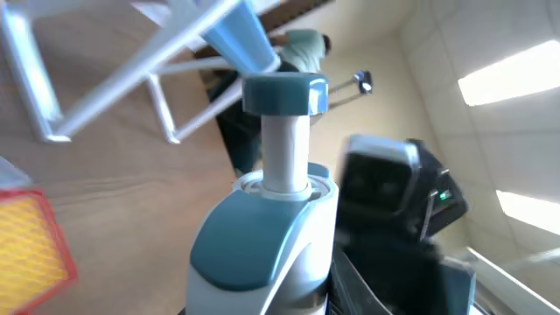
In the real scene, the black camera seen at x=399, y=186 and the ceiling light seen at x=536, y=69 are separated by 3.428m, point to point.
